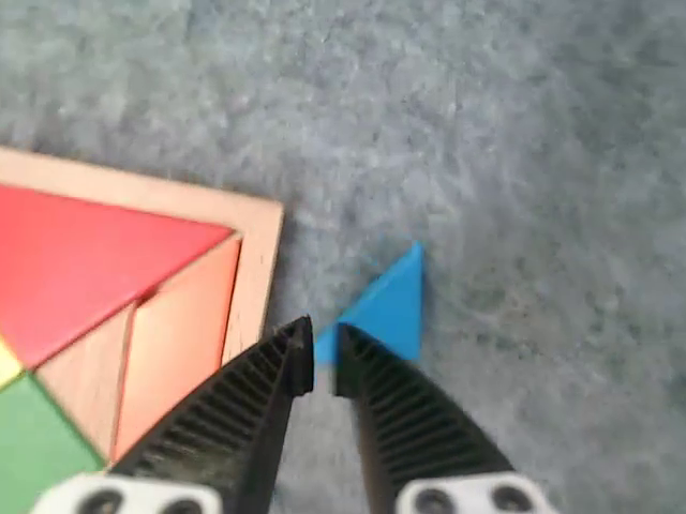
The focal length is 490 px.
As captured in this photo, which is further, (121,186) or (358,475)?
(358,475)

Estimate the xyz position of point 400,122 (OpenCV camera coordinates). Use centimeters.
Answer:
(1.8, -3.7, 13.9)

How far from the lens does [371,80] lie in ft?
0.45

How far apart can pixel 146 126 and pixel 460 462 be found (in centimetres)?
11.7

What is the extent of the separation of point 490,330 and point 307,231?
6.3 centimetres

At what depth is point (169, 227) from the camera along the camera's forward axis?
0.13m

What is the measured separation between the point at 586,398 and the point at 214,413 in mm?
117

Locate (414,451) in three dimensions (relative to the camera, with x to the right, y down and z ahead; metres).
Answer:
(0.013, 0.034, 0.084)

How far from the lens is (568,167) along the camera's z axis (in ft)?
0.46

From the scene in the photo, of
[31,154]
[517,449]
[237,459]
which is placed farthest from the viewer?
[517,449]

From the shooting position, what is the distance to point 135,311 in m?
0.14

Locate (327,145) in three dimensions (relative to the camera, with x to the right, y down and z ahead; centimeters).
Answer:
(-0.3, -3.1, 13.9)

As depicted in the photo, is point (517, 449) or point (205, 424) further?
point (517, 449)

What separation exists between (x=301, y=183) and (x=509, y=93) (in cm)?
6.4

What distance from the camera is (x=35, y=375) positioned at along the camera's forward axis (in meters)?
0.14

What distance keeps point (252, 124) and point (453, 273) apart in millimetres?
73

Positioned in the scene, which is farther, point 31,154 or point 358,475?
point 358,475

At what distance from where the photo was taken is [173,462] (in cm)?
7.9

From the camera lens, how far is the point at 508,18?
0.443ft

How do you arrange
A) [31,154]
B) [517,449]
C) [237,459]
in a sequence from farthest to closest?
1. [517,449]
2. [31,154]
3. [237,459]

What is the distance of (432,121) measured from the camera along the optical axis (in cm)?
13.9

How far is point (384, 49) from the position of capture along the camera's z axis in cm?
13.6
